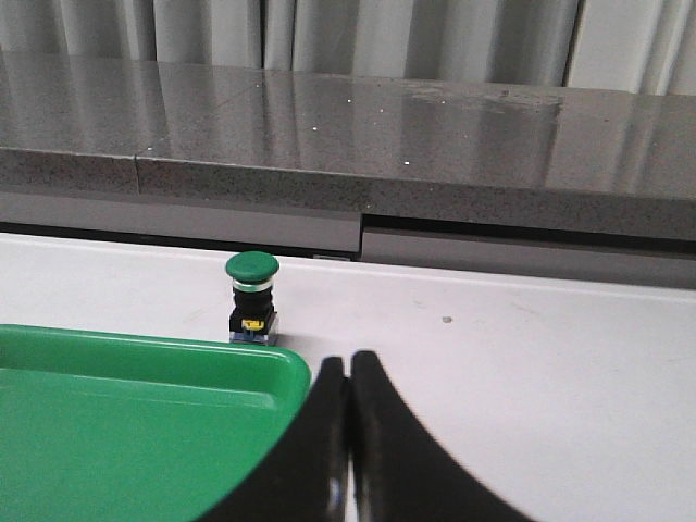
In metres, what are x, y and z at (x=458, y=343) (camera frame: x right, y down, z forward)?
(0.093, 0.077, 0.439)

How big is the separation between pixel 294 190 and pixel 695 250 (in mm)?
396

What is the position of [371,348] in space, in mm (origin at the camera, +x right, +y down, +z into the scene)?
(21, 80, 428)

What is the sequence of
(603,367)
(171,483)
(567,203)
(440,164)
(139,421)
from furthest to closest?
(440,164) > (567,203) > (603,367) > (139,421) > (171,483)

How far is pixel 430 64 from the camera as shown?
988 millimetres

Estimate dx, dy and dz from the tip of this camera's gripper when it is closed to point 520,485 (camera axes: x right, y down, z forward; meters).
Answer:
(0.100, 0.107, 0.201)

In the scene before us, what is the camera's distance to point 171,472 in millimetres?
311

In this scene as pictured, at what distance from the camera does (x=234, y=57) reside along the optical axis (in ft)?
3.346

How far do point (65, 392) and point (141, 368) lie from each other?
5.0cm

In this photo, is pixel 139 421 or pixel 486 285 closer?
pixel 139 421

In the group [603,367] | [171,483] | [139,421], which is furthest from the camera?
[603,367]

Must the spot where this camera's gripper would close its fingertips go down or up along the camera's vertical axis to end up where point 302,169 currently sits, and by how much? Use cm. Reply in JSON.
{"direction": "up", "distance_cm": 10.8}

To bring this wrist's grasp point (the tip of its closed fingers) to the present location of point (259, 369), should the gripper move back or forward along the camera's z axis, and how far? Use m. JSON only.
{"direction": "forward", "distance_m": 0.256}

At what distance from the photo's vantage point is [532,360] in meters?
0.424

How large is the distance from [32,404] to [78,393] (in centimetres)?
2.8

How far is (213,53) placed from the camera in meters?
1.015

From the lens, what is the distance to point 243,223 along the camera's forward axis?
1.837ft

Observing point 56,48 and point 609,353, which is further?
point 56,48

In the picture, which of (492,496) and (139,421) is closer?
(492,496)

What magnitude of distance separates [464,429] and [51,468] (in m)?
0.252

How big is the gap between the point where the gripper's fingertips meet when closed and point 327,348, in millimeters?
313

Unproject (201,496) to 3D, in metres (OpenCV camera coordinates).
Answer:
(-0.079, 0.137, 0.298)

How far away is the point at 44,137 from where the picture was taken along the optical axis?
56.5 cm

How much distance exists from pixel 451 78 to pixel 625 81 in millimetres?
319

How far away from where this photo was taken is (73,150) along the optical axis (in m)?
0.533

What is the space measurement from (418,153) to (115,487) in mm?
422

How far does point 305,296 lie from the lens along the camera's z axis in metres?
0.493
